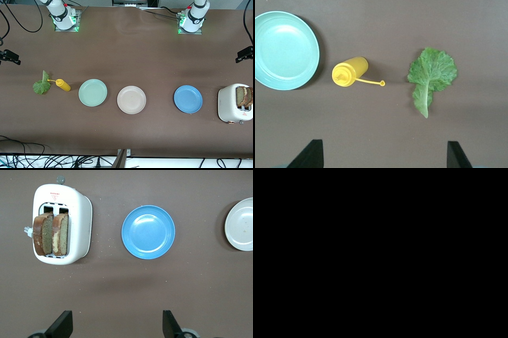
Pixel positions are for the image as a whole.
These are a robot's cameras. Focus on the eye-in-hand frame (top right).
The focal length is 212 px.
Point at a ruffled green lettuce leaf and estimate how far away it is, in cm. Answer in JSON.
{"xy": [431, 73], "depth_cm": 52.8}
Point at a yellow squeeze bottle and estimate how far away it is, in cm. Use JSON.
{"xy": [350, 71], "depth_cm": 40.2}
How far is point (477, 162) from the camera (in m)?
0.589
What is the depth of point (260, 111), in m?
0.580
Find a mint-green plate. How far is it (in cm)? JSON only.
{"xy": [279, 50], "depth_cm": 54.3}
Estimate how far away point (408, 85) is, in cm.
55.8
